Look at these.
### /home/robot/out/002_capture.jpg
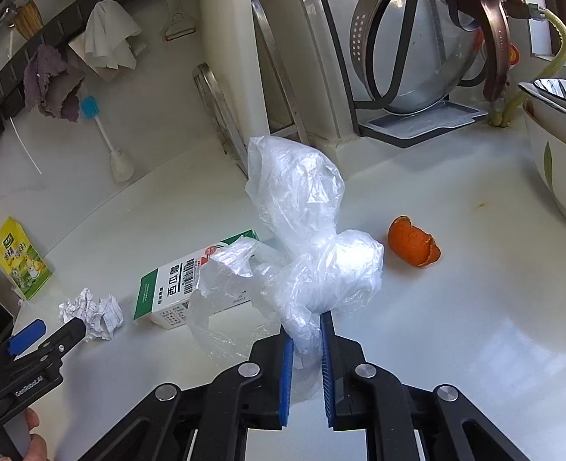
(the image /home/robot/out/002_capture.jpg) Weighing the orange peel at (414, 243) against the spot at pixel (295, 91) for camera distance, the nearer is the orange peel at (414, 243).
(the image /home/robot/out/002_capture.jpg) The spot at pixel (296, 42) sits 21.8 cm from the camera.
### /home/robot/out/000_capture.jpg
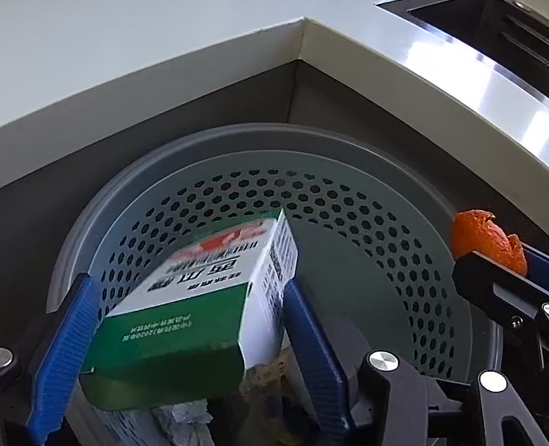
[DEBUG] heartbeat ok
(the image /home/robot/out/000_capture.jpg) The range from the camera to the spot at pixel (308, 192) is 31.9 cm.
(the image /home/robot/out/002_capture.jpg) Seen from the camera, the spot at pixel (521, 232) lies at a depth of 15.5 cm.
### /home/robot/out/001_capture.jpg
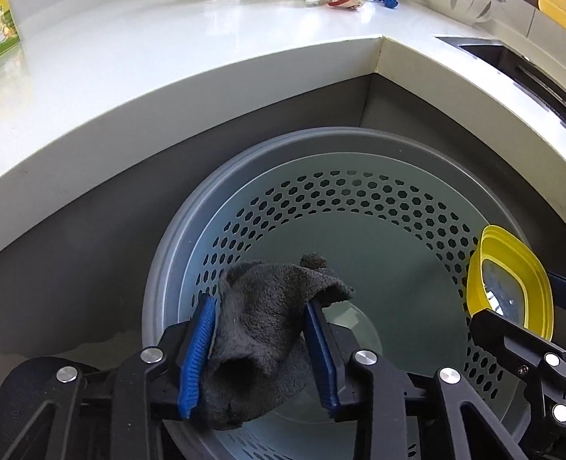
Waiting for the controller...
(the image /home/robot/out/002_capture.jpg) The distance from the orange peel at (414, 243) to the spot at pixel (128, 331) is 26.2 cm.
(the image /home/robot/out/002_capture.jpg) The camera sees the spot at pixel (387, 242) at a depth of 19.8 cm.
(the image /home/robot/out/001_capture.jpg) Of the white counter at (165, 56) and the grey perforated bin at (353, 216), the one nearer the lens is the white counter.
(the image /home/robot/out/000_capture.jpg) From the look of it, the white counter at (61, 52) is 19.7 cm from the camera.
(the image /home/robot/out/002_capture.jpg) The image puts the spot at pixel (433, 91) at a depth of 23.7 cm.
